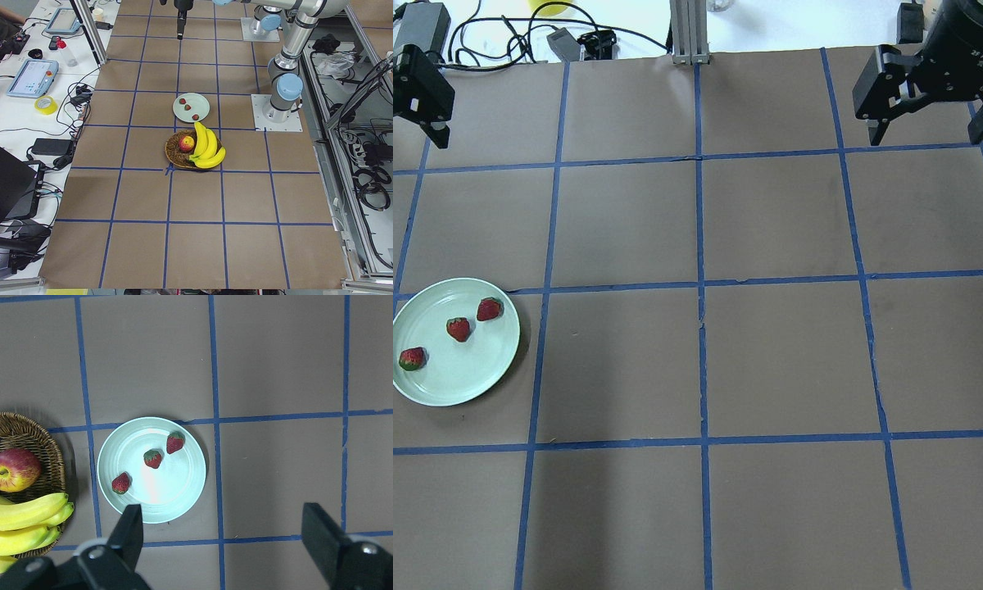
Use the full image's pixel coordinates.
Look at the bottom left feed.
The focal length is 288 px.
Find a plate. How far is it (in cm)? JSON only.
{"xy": [175, 495], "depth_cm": 54.5}
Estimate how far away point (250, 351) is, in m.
0.516
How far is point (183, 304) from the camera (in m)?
0.507
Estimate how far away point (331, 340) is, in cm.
51.3
